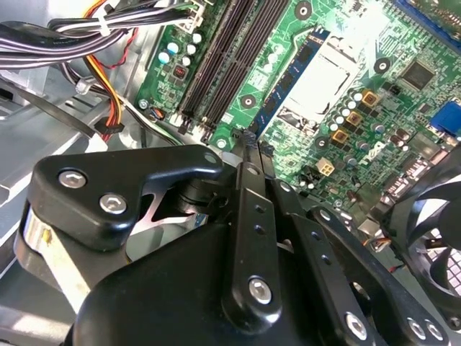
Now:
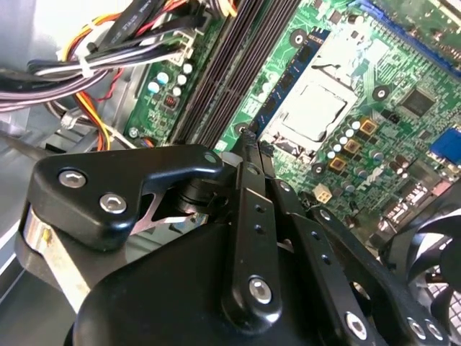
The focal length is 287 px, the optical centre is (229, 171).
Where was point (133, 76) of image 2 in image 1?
[144, 48]
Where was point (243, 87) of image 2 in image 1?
[249, 58]
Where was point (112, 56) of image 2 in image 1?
[128, 15]
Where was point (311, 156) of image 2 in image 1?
[314, 128]
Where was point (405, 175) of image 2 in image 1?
[405, 148]
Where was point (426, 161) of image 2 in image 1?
[426, 134]
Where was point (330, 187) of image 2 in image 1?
[333, 161]
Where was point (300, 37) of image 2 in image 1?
[304, 9]
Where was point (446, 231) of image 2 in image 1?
[445, 196]
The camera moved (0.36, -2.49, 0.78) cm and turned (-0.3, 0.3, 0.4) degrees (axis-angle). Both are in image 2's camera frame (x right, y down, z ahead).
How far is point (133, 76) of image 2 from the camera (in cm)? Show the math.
Match in image 1: (144, 48)
Lens distortion: small
Corrected for the turn = (144, 48) rotated by (0.3, -0.3, -0.4) degrees = (141, 47)
Shift in y = 47 − 76 = -29 px
Pixels from centre = 47 − 171 = -124 px
Depth = (focal length × move down − pixels from centre × move ahead) ÷ shift = (287 × (-2.49) − (-124) × 0.78) ÷ (-29) = (-714.63 − (-96.72)) ÷ (-29) = -617.91 ÷ (-29) = 21.3 cm
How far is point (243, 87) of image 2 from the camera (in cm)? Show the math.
Match in image 1: (249, 58)
Lens distortion: small
Corrected for the turn = (249, 58) rotated by (0.3, -0.3, -0.4) degrees = (247, 56)
Shift in y = 56 − 87 = -31 px
Pixels from centre = 56 − 171 = -115 px
Depth = (focal length × move down − pixels from centre × move ahead) ÷ shift = (287 × (-2.49) − (-115) × 0.78) ÷ (-31) = (-714.63 − (-89.7)) ÷ (-31) = -624.93 ÷ (-31) = 20.2 cm
